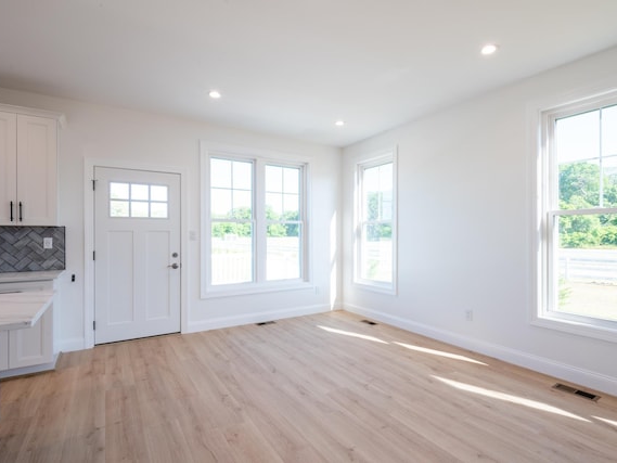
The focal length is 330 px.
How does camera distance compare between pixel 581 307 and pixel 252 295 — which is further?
pixel 252 295

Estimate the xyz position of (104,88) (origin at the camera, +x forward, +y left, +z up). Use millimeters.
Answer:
(3342, 2024, 1423)

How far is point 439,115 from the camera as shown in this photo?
3933 mm

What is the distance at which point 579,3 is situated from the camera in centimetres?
210

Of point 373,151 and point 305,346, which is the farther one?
point 373,151

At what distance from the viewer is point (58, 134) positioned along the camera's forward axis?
11.3ft

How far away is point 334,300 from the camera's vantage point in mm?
5482

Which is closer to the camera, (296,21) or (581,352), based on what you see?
(296,21)

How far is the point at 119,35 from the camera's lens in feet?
8.10

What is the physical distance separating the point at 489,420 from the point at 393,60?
2842 mm

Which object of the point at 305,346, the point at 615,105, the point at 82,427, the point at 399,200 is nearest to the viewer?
the point at 82,427

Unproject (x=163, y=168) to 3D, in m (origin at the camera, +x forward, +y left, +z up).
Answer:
(4.12, 1.78, 0.77)

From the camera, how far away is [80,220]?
3.68 metres

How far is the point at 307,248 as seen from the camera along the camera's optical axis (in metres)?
5.25

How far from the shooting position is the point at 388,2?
2123 millimetres

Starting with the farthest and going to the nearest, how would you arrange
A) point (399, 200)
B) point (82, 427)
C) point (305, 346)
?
1. point (399, 200)
2. point (305, 346)
3. point (82, 427)

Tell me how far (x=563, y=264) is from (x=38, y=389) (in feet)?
15.2

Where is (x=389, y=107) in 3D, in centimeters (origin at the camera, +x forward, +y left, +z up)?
(385, -95, 144)

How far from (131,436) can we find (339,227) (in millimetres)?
4058

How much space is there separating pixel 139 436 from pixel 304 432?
1034 millimetres

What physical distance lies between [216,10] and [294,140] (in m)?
2.91

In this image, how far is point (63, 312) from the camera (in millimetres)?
3588

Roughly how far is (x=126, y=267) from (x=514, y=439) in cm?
397
